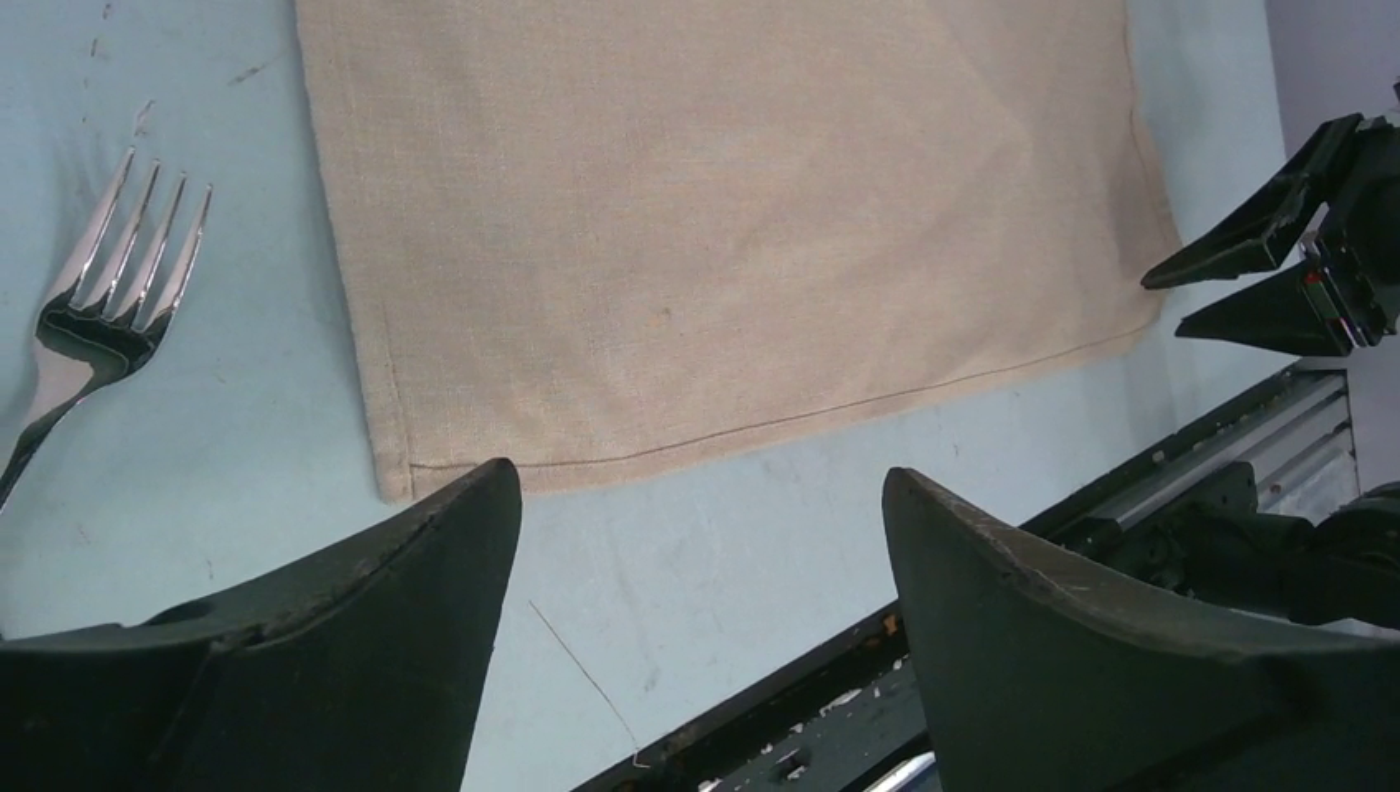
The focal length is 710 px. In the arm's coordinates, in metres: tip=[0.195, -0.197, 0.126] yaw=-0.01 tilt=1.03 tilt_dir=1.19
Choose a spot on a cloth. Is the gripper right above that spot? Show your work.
Cloth: at (732, 223)
Where the gripper would land: (524, 464)
Offset right in the image ≈ 0.087 m
Offset up in the image ≈ 0.100 m
Image right, in the arm's axes = (cos(yaw), sin(yaw)) = (cos(-0.01), sin(-0.01)) = (1.000, -0.010)
Image up, in the arm's axes = (-sin(yaw), cos(yaw)) = (0.010, 1.000)
Move = offset right × image right + offset up × image up = 0.087 × (1.000, -0.010) + 0.100 × (0.010, 1.000) = (0.088, 0.099) m
Target = tip + move = (0.195, -0.197) + (0.088, 0.099) = (0.283, -0.098) m
Distance to move = √(0.088² + 0.099²) = 0.132 m
Lined up (within 0.02 m)? 0.132 ≥ 0.02, so no
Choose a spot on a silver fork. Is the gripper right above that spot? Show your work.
Silver fork: at (104, 320)
Where the gripper would land: (524, 464)
Offset right in the image ≈ -0.118 m
Offset up in the image ≈ 0.042 m
Image right, in the arm's axes = (cos(yaw), sin(yaw)) = (cos(-0.01), sin(-0.01)) = (1.000, -0.010)
Image up, in the arm's axes = (-sin(yaw), cos(yaw)) = (0.010, 1.000)
Move = offset right × image right + offset up × image up = -0.118 × (1.000, -0.010) + 0.042 × (0.010, 1.000) = (-0.118, 0.043) m
Target = tip + move = (0.195, -0.197) + (-0.118, 0.043) = (0.077, -0.154) m
Distance to move = √((-0.118)² + 0.043²) = 0.126 m
Lined up (within 0.02 m)? 0.126 ≥ 0.02, so no
